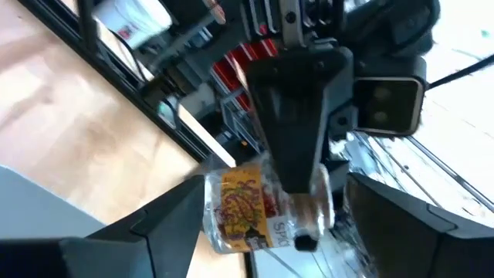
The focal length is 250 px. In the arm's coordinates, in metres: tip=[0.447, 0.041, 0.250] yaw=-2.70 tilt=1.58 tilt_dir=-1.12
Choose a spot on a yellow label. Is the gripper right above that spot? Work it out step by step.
Yellow label: pixel (247, 205)
Spot straight below the gripper: (273, 182)
Error right in the picture ≈ 0.001 m
Error up in the picture ≈ -0.002 m
Picture right, in the arm's axes = (cos(yaw), sin(yaw)) = (cos(-2.70), sin(-2.70)) = (-0.904, -0.427)
Picture up, in the arm's axes = (-sin(yaw), cos(yaw)) = (0.427, -0.904)
Move = error right × picture right + error up × picture up = 0.001 × (-0.904, -0.427) + (-0.002) × (0.427, -0.904) = (-0.002, 0.001) m
New position = tip + move = (0.447, 0.041) + (-0.002, 0.001) = (0.445, 0.042) m
Length of the move = √((-0.002)² + 0.001²) = 0.002 m
Lined up (within 0.02 m)? 0.002 < 0.02, so yes
